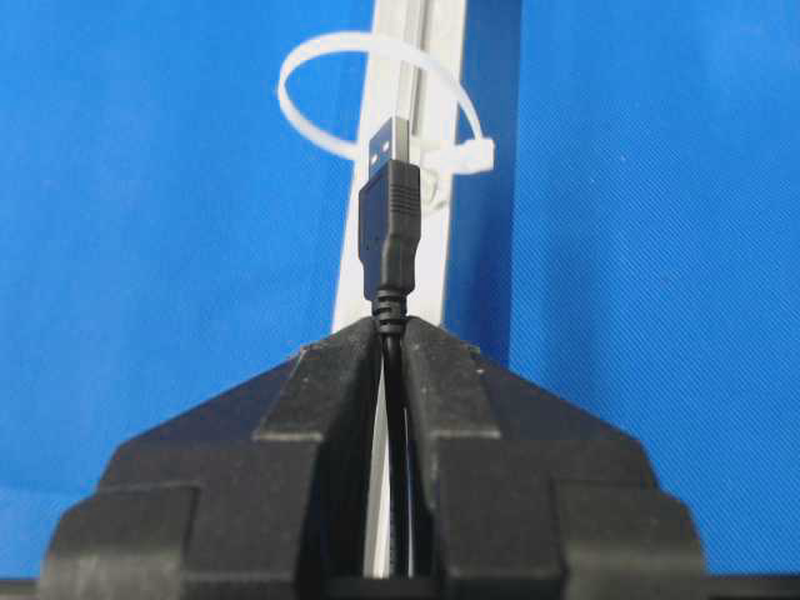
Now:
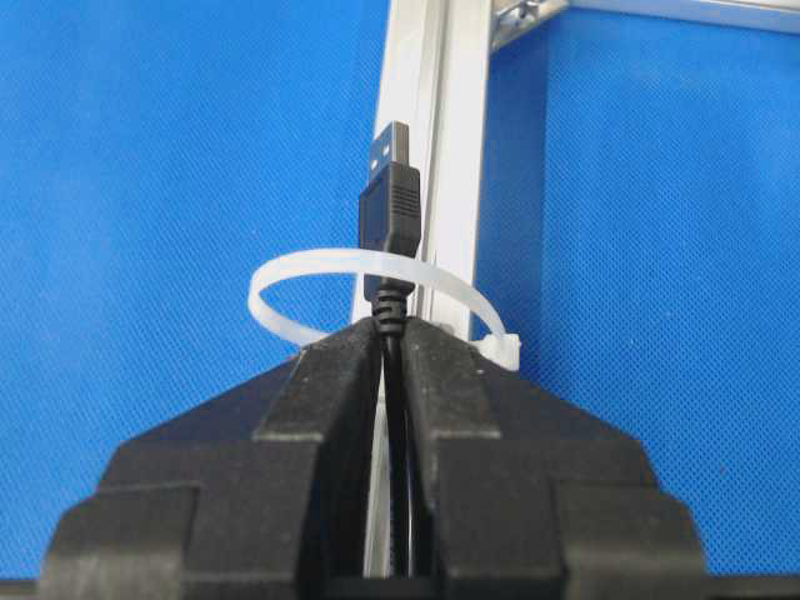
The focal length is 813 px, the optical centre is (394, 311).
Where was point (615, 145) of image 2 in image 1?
[581, 30]
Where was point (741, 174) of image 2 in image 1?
[688, 53]
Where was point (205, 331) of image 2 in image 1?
[237, 170]
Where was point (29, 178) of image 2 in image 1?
[87, 52]
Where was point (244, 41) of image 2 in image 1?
out of view
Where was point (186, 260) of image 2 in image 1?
[220, 116]
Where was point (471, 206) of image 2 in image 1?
[458, 61]
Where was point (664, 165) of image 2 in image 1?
[622, 46]
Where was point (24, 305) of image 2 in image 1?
[86, 149]
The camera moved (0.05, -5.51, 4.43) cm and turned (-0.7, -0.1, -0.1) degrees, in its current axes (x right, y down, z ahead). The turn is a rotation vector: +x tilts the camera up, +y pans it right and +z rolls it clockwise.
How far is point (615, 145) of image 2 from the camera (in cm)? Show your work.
Match in image 1: (581, 30)
Lens distortion: small
Without the rotation = (581, 30) rotated by (0.7, 0.1, 0.1) degrees = (584, 19)
Disparity in y = 19 - 145 = -126 px
Pixels from centre = 19 - 311 = -292 px
Depth = (focal length * move down - pixels from centre * move ahead) / disparity = (813 * (-5.51) - (-292) * 4.43) / (-126) = (-4479.63 - (-1293.56)) / (-126) = -3186.07 / (-126) = 25.3 cm
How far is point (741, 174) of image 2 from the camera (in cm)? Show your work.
Match in image 1: (688, 53)
Lens distortion: small
Without the rotation = (688, 53) rotated by (0.7, 0.1, 0.1) degrees = (691, 42)
Disparity in y = 42 - 174 = -132 px
Pixels from centre = 42 - 311 = -269 px
Depth = (focal length * move down - pixels from centre * move ahead) / disparity = (813 * (-5.51) - (-269) * 4.43) / (-132) = (-4479.63 - (-1191.67)) / (-132) = -3287.96 / (-132) = 24.9 cm
